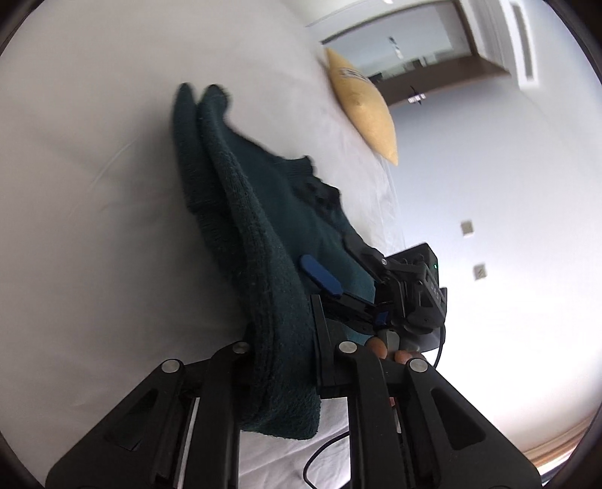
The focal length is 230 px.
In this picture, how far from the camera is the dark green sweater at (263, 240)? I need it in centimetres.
The distance from the camera to the dark green sweater at (263, 240) is 10.3 cm.

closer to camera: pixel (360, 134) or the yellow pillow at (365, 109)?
Comparing pixel (360, 134) and the yellow pillow at (365, 109), the smaller distance from the camera belongs to the yellow pillow at (365, 109).

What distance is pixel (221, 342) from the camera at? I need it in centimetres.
In this image, the depth of pixel (221, 342) is roughly 17.0 cm.

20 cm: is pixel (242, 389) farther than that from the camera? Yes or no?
no

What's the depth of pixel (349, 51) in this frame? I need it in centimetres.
The camera sees pixel (349, 51) at a depth of 244.6 cm.

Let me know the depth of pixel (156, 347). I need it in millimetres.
Pixel (156, 347) lies at roughly 127 mm from the camera.

